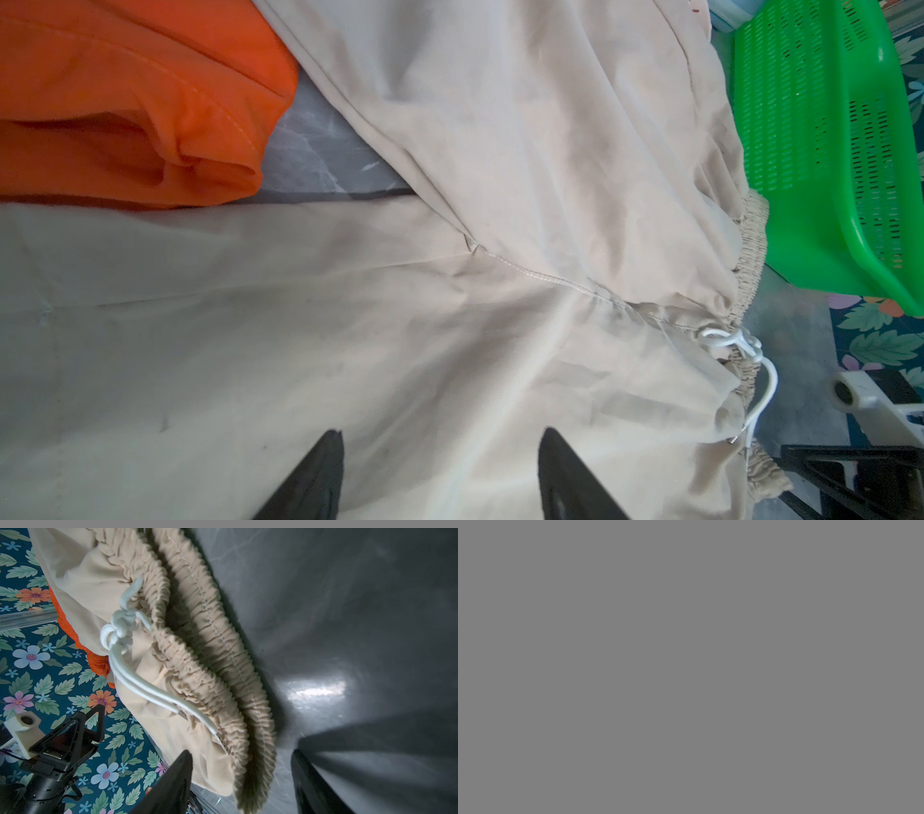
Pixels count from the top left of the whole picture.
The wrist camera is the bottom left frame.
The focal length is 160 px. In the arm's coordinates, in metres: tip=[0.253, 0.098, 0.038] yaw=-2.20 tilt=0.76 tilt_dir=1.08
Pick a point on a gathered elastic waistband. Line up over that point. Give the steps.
Gathered elastic waistband: at (216, 646)
Where the gripper would land: (238, 756)
Error right in the image ≈ -0.027 m
Error up in the image ≈ 0.054 m
Image right, in the arm's axes = (cos(yaw), sin(yaw)) = (cos(-2.20), sin(-2.20)) = (-0.589, -0.808)
Image up, in the arm's axes = (-sin(yaw), cos(yaw)) = (0.808, -0.589)
Move = error right × image right + error up × image up = -0.027 × (-0.589, -0.808) + 0.054 × (0.808, -0.589) = (0.060, -0.010) m
Goal = tip + move = (0.253, 0.098) + (0.060, -0.010) = (0.313, 0.088) m
Length of the move = √(0.060² + (-0.010)²) = 0.061 m
Lined up before moving (within 0.02 m)? 0.061 ≥ 0.02, so no
